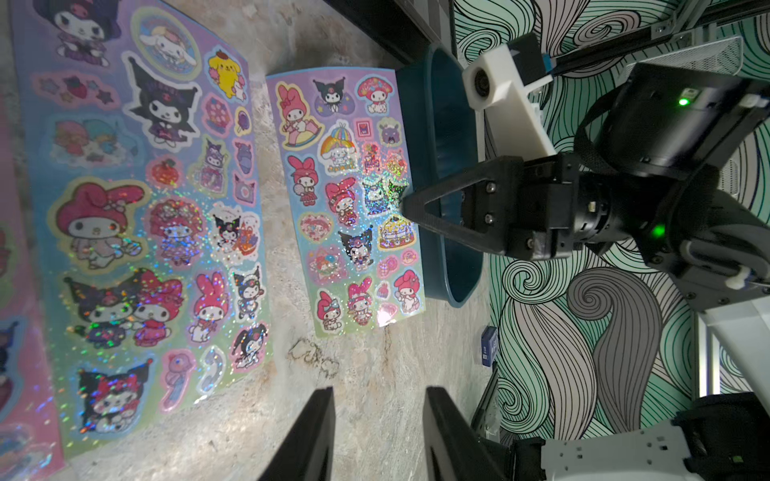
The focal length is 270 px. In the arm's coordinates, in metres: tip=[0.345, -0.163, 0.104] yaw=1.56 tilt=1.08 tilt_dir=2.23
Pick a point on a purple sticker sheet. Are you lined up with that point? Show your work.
Purple sticker sheet: pixel (335, 107)
Where the gripper would land, going straight down: (235, 355)
Gap right in the image ≈ 0.036 m
Gap up in the image ≈ 0.141 m
Image right, in the arm's axes = (cos(yaw), sin(yaw)) = (cos(1.56), sin(1.56)) = (0.011, 1.000)
Image up, in the arm's axes = (-sin(yaw), cos(yaw)) = (-1.000, 0.011)
Move = gap right × image right + gap up × image up = 0.036 × (0.011, 1.000) + 0.141 × (-1.000, 0.011) = (-0.141, 0.038) m
Goal = tip + move = (0.345, -0.163) + (-0.141, 0.038) = (0.204, -0.125) m
Length of the move = √((-0.141)² + 0.038²) = 0.146 m
Lined up (within 0.02 m)? 0.146 ≥ 0.02, so no
